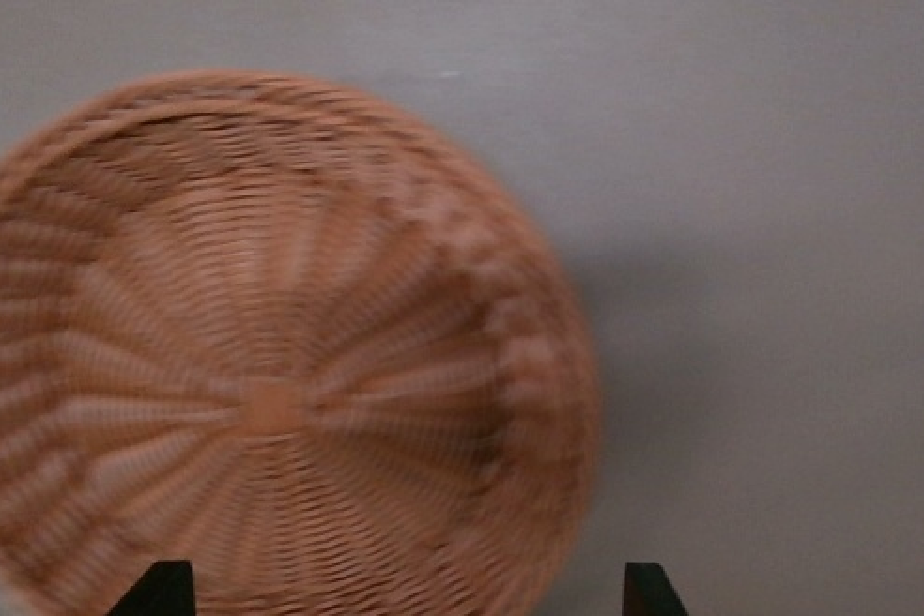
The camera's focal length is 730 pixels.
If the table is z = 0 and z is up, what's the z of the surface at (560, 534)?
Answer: ~2.2 inches.
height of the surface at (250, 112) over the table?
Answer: ~2.2 inches.
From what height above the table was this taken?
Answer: ~13.7 inches.
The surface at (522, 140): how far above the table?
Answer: ~0.0 inches.
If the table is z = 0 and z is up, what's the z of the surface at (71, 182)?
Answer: ~1.7 inches.
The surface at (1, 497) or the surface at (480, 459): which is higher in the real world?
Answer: The surface at (1, 497).
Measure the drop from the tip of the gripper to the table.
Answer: ~7.9 inches.
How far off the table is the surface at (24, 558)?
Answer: ~1.8 inches.
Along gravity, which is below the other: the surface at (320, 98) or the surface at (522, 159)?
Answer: The surface at (522, 159).
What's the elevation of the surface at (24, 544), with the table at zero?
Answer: ~1.6 inches.
